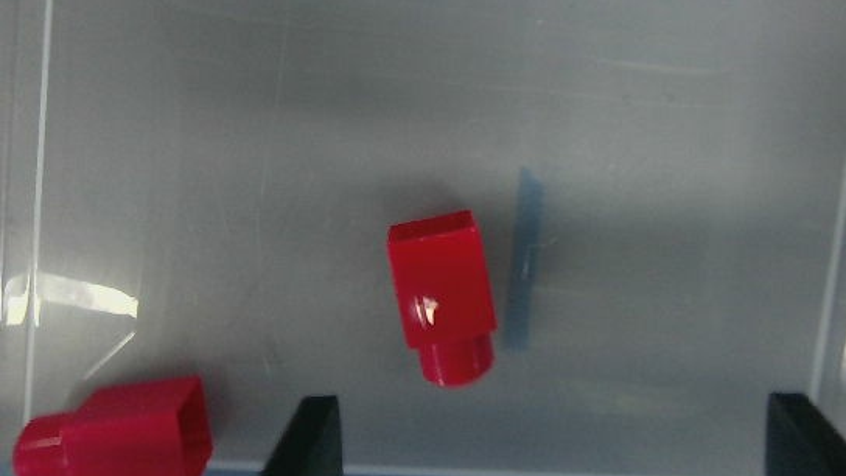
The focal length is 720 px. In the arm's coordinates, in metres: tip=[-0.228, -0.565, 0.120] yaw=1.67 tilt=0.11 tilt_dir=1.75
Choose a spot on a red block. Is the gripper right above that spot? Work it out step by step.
Red block: at (136, 441)
Where the gripper would land: (501, 267)
Error right in the image: about -0.124 m
Error up in the image: about -0.044 m
Image right, in the arm's axes = (cos(yaw), sin(yaw)) = (cos(1.67), sin(1.67)) = (-0.099, 0.995)
Image up, in the arm's axes = (-sin(yaw), cos(yaw)) = (-0.995, -0.099)
Move = error right * image right + error up * image up = -0.124 * (-0.099, 0.995) + (-0.044) * (-0.995, -0.099) = (0.056, -0.119) m
Goal = tip + move = (-0.228, -0.565) + (0.056, -0.119) = (-0.172, -0.684) m
Distance to move = sqrt(0.056^2 + (-0.119)^2) = 0.132 m
Lined up (within 0.02 m)? 0.132 >= 0.02, so no
